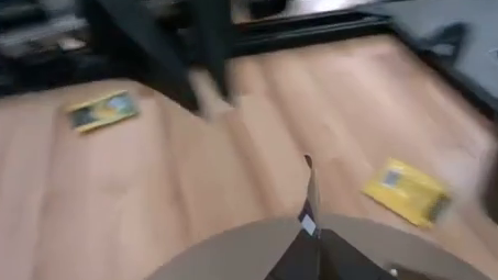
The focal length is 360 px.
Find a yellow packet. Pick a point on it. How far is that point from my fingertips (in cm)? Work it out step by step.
Where the fingertips would meet: at (318, 245), depth ≈ 10.9 cm
Yellow packet: at (409, 192), depth ≈ 36.4 cm
Ahead = object depth − fingertip depth = 36.4 − 10.9 = 25.5 cm
Right of the fingertips ≈ 11.8 cm
Down from the fingertips ≈ -1.0 cm
Straight-line distance = √(ahead² + right² + down²) = √(25.5² + 11.8² + (-1.0)²) = 28.1 cm
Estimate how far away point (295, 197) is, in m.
0.368
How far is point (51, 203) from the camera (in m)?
0.359
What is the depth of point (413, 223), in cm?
34.3
